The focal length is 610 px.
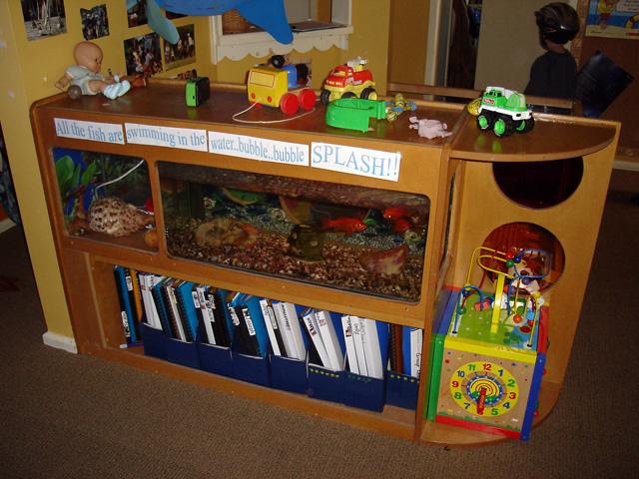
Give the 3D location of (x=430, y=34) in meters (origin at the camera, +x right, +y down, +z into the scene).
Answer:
(0.66, -1.22, 3.61)

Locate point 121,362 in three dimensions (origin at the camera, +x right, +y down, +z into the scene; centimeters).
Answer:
(-68, 43, 210)

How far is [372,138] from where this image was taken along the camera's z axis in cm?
144

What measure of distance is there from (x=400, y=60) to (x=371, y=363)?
2187 mm

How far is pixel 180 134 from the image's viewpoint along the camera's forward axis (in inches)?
63.1

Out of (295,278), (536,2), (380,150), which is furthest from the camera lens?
(536,2)

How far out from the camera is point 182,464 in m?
1.69

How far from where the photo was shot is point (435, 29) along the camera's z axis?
361 centimetres

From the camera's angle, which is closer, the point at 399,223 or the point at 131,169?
the point at 399,223

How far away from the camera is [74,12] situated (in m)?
1.78

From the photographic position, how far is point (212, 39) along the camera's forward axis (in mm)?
2334

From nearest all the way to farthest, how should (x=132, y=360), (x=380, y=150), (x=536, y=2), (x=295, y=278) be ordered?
1. (x=380, y=150)
2. (x=295, y=278)
3. (x=132, y=360)
4. (x=536, y=2)

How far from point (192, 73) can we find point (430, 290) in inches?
51.8

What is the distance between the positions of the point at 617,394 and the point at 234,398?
4.03ft

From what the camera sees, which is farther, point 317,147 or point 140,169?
point 140,169

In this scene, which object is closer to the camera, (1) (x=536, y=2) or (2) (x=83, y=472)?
(2) (x=83, y=472)

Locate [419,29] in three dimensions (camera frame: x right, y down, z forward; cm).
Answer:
(58, -122, 353)

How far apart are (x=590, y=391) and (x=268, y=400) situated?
3.41ft

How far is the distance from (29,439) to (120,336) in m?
0.47

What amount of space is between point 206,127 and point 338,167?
1.21ft

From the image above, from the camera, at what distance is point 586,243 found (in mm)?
1714

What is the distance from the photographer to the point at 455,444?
5.68 feet

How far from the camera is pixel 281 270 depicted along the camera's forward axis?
175 centimetres
